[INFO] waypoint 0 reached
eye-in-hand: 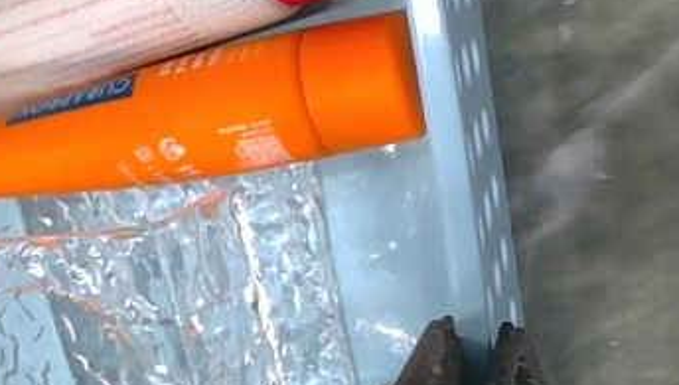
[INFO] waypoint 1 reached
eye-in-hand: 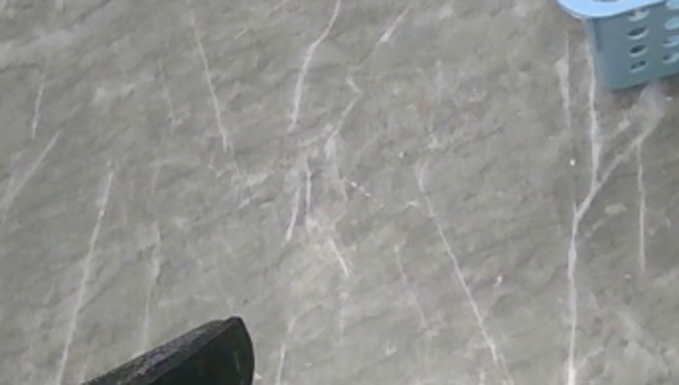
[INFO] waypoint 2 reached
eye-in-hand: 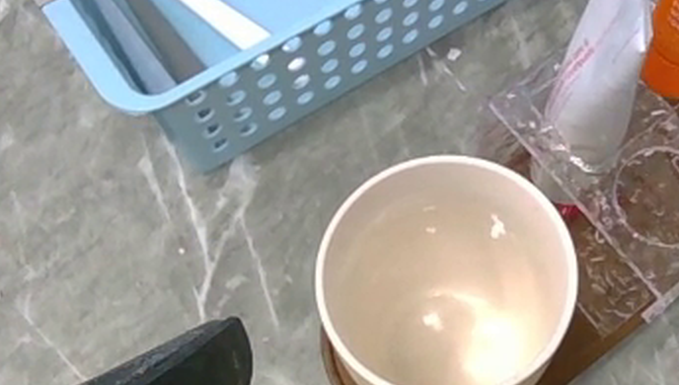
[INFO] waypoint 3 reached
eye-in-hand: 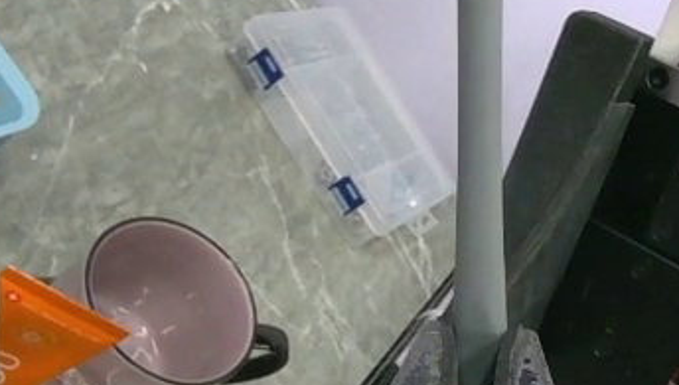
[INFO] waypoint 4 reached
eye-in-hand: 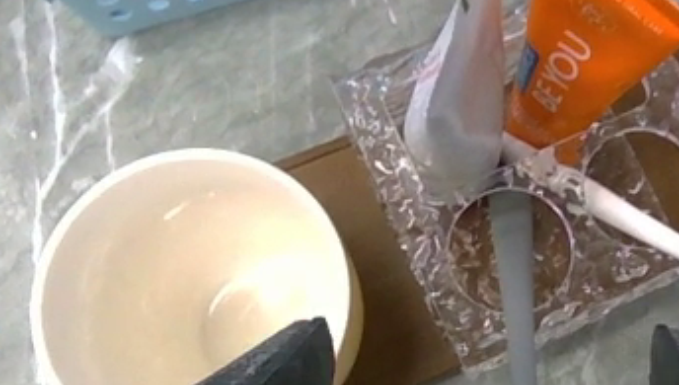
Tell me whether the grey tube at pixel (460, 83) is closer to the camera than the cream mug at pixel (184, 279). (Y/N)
Y

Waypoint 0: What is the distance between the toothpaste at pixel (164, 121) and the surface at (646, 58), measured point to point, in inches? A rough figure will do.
4 inches

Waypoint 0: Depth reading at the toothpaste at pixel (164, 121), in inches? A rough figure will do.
8 inches

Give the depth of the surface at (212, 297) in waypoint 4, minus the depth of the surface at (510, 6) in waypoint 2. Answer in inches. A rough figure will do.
-5 inches

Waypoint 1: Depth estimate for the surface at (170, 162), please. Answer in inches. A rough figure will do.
17 inches

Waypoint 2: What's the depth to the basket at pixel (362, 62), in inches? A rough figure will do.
16 inches

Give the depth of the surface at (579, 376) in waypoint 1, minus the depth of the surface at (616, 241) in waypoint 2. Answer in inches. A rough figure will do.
2 inches

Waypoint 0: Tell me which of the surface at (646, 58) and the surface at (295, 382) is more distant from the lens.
the surface at (295, 382)

